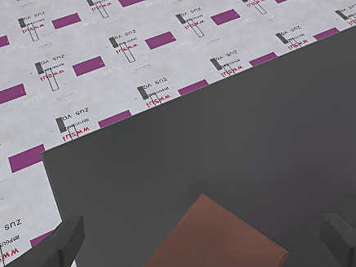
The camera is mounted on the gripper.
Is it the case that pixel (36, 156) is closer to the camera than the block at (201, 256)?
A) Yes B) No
B
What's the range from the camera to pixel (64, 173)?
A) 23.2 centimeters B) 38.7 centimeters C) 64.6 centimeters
A
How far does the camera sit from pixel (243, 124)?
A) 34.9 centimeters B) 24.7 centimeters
B
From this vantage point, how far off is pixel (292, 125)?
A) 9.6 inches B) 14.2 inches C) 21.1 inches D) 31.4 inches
A
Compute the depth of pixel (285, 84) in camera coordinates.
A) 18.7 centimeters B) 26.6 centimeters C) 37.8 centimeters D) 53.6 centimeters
B
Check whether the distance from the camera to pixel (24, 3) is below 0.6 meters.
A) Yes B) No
B
